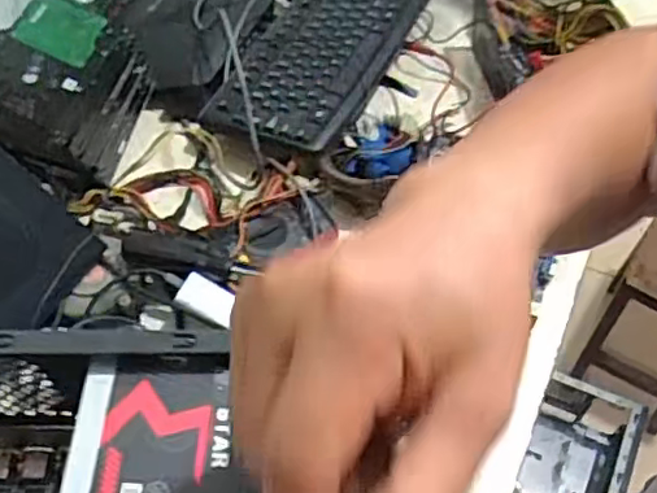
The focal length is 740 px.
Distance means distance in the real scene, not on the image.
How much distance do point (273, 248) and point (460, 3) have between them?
412mm

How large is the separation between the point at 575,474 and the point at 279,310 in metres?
1.36

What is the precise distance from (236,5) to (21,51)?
283mm

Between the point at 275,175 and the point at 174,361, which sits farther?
the point at 275,175

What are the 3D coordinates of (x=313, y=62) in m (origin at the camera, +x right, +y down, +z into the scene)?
(-0.015, -0.200, 0.846)

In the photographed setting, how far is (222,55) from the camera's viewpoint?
2.822ft

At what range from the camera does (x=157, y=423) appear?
31.5 cm

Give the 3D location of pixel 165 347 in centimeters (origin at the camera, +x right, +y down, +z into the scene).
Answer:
(-7.1, 4.4, 32.5)

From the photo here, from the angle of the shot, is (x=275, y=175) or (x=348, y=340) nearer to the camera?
(x=348, y=340)

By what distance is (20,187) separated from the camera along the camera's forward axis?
661 mm

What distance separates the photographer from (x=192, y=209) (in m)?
0.81

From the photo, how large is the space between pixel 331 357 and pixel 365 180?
0.59 metres

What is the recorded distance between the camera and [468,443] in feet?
0.61

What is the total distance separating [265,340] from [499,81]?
710 mm

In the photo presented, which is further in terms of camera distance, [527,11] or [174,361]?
[527,11]

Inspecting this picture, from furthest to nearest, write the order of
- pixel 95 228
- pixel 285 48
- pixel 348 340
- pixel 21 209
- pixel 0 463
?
pixel 285 48 → pixel 95 228 → pixel 21 209 → pixel 0 463 → pixel 348 340

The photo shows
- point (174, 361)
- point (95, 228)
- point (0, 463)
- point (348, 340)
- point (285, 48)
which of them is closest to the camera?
point (348, 340)

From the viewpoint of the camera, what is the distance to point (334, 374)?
177 millimetres

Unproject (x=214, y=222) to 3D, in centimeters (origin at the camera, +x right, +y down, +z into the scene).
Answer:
(-10.8, -2.1, 72.8)

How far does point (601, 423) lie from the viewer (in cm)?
136.7

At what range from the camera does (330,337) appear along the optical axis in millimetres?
177

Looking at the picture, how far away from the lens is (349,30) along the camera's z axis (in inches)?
34.40

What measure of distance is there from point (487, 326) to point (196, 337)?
16.6 cm
